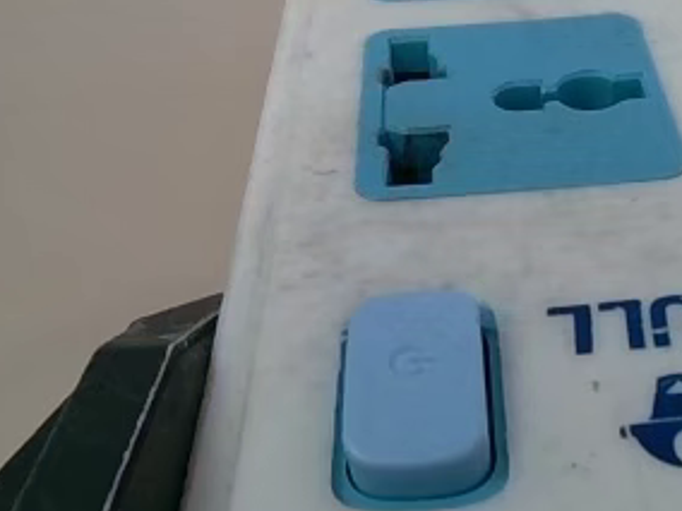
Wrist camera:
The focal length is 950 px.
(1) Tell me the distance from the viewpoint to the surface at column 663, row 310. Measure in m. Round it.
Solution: 0.07 m
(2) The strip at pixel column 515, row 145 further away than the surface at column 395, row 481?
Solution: yes
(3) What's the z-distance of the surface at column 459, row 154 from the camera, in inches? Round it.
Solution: 4 in
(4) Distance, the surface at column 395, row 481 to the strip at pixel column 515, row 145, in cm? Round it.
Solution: 4 cm
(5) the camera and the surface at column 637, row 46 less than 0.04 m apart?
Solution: no
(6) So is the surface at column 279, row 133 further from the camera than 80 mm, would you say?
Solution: yes
